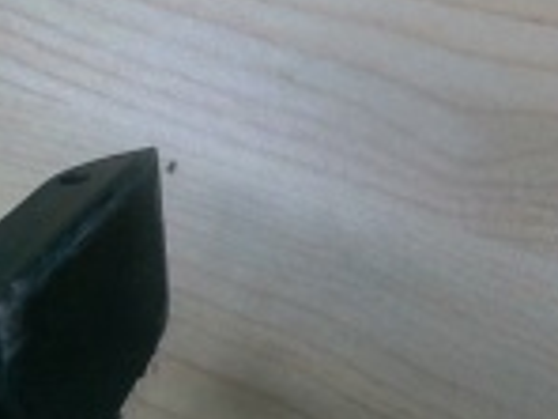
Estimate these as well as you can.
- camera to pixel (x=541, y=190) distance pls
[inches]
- around 4.6 inches
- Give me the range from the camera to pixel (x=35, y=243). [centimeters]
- around 7.6 centimeters
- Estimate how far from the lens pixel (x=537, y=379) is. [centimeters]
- around 10.7 centimeters
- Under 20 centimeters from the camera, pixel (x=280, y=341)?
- yes
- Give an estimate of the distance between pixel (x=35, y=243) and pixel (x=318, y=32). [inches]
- around 2.9 inches
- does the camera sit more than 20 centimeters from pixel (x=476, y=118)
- no
